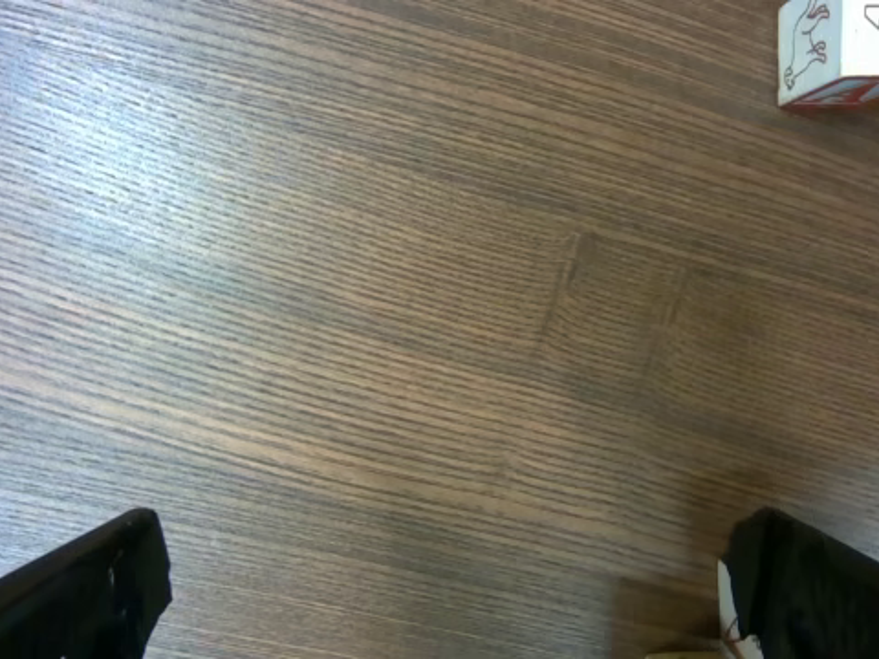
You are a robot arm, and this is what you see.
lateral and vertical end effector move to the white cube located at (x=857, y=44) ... Right by 10.9cm and up by 7.2cm.
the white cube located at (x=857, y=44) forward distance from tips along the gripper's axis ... 10.8cm.
